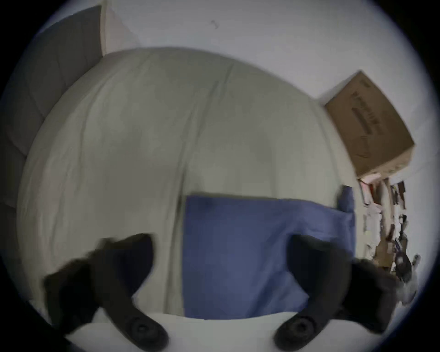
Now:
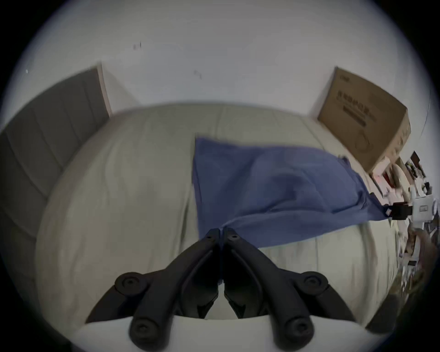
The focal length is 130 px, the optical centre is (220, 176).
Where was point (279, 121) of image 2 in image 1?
[289, 96]
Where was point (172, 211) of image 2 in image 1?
[167, 172]
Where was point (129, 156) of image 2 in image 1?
[119, 100]
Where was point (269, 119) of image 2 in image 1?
[280, 90]
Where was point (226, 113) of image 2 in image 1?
[236, 70]
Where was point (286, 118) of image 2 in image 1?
[296, 94]
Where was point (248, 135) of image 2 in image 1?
[258, 100]
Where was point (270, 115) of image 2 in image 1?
[281, 86]
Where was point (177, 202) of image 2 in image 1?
[174, 161]
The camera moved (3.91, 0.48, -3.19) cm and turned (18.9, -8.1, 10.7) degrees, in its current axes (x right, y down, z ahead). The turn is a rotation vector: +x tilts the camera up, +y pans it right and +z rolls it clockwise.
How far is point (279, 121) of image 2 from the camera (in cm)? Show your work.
Same point in image 1: (289, 96)
Lens distortion: too large to triangulate
Depth ≈ 56.4 cm
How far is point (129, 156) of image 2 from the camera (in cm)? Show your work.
Same point in image 1: (119, 100)
Lens distortion: too large to triangulate
Depth ≈ 31.1 cm
